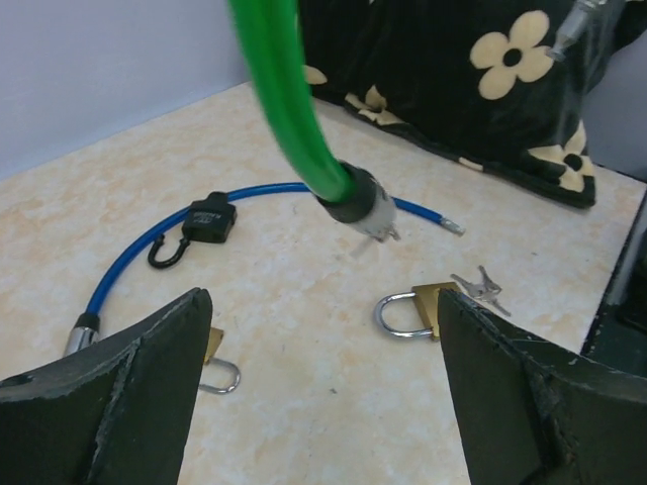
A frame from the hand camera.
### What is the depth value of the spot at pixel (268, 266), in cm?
The camera is 49.9 cm from the spot at pixel (268, 266).

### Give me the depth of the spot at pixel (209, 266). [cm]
It's about 49.4 cm away.

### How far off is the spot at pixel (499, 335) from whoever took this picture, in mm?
100 mm from the camera.

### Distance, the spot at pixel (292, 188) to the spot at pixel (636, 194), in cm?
It's about 51.2 cm.

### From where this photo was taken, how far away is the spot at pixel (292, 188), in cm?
Around 60.5 cm.

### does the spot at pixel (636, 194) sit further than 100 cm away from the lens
no

